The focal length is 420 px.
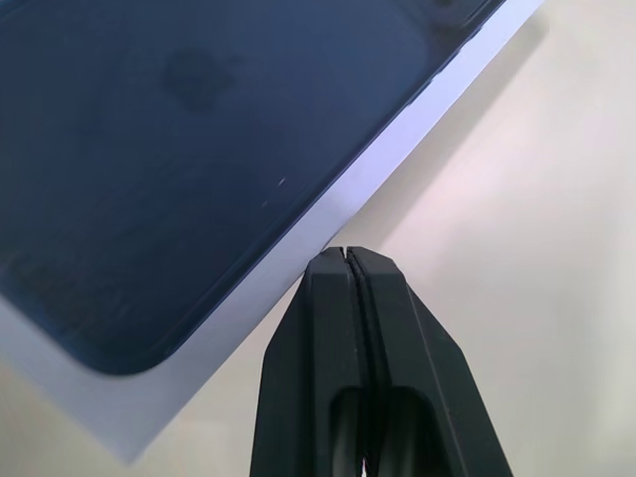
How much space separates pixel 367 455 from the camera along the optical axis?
6.5 cm

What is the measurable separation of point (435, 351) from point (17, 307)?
0.261 feet

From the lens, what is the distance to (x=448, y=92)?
0.115m

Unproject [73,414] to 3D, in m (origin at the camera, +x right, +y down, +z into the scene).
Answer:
(-0.048, 0.035, 0.080)

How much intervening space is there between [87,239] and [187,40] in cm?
5.2

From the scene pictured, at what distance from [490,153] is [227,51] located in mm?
109

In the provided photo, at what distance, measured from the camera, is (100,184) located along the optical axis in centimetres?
8.8

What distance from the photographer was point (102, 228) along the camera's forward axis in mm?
86

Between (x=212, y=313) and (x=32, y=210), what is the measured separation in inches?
1.69

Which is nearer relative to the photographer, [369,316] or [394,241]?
[369,316]

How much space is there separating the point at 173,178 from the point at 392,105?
5.9 centimetres

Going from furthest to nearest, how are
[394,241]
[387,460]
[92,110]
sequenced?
[394,241]
[92,110]
[387,460]

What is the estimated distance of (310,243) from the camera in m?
0.097

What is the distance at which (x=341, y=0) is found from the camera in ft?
0.366

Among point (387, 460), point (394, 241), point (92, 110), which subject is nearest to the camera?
point (387, 460)

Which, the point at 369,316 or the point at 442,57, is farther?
the point at 442,57

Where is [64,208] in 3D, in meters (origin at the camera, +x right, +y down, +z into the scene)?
(-0.053, -0.006, 0.085)

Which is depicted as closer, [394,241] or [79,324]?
[79,324]

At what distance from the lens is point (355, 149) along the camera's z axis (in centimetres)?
10.5

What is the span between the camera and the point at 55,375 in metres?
0.080

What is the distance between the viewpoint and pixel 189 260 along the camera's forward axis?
3.52 inches

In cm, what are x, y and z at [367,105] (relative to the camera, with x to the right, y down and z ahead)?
(1.3, -3.5, 10.8)

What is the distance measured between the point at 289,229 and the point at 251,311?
0.021 metres
